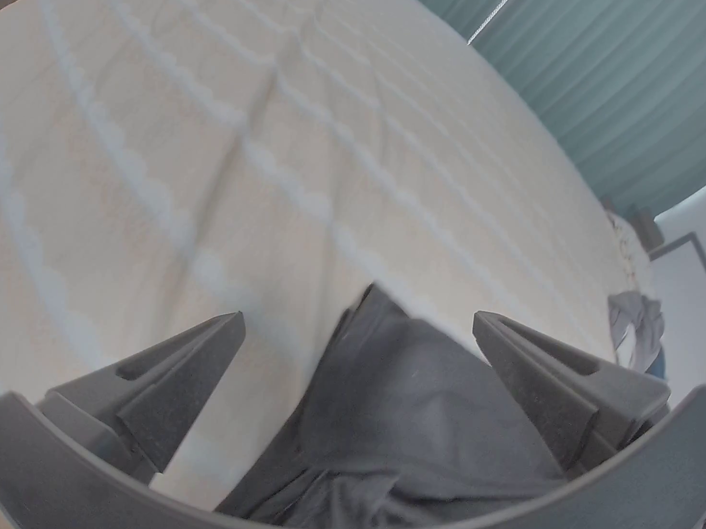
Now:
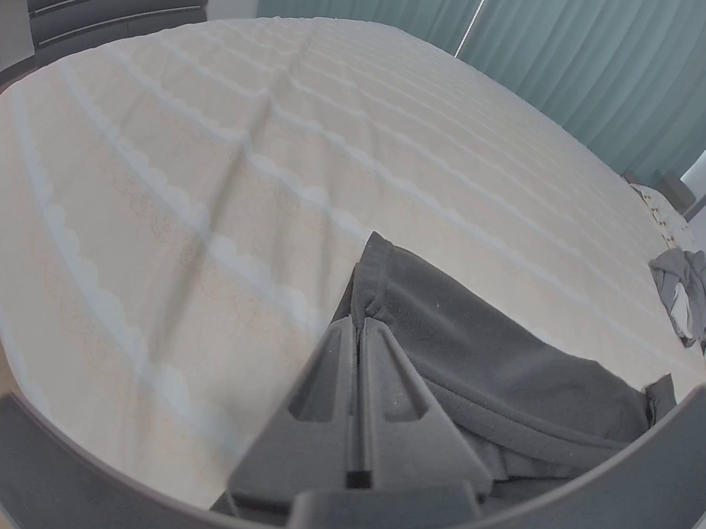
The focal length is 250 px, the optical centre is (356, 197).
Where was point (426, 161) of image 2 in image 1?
[432, 170]
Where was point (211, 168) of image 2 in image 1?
[200, 157]
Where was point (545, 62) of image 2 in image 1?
[556, 72]
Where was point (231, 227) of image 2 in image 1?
[220, 240]
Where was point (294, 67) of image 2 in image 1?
[306, 29]
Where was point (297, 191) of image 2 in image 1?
[297, 198]
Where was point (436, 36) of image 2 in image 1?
[454, 17]
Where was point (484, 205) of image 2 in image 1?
[478, 227]
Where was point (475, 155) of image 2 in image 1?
[478, 167]
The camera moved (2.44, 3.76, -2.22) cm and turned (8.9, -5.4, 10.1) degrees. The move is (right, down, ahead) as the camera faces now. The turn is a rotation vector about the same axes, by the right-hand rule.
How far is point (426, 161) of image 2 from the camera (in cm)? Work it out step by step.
In image 1: (432, 170)
Lens distortion: small
Corrected for the turn = (432, 170) rotated by (-8.9, 5.4, -10.1) degrees = (455, 193)
Shift in y = 193 - 161 = 32 px
Pixels from centre = 193 - 197 = -4 px
Depth = (focal length × move down - pixels from centre × move ahead) / shift = (250 × 3.76 - (-4) × (-2.22)) / 32 = (940 - 8.88) / 32 = 931.12 / 32 = 29.1 cm
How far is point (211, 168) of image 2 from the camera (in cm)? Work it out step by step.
In image 1: (200, 157)
Lens distortion: too large to triangulate
Estimated depth ≈ 18.0 cm
